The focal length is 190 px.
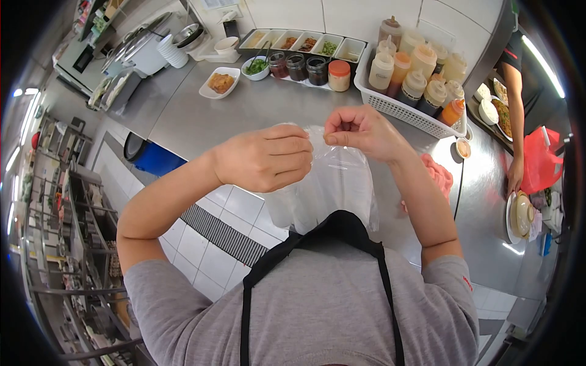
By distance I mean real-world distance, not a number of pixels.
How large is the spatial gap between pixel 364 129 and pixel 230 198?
4.548 feet

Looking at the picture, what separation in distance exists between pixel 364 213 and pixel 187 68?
1.05m

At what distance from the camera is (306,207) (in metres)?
0.36

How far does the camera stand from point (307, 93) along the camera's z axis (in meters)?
0.61

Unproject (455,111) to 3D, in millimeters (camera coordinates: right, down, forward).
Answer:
(398, -171, 292)

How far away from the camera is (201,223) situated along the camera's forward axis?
4.643 feet

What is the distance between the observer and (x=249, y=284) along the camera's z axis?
8.09 inches

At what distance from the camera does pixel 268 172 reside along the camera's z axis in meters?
0.18

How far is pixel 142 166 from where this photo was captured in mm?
1078

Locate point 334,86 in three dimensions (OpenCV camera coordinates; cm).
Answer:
(13.6, -28.5, 49.8)

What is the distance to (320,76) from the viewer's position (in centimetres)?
50.4

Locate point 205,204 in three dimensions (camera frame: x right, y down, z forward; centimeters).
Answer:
(-69.3, 18.6, 145.6)

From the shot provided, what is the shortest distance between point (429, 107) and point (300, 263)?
0.48 m

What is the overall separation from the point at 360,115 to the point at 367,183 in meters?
0.13

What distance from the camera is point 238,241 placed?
1.32 meters

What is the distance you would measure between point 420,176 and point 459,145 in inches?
14.85

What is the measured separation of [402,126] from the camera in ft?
1.50
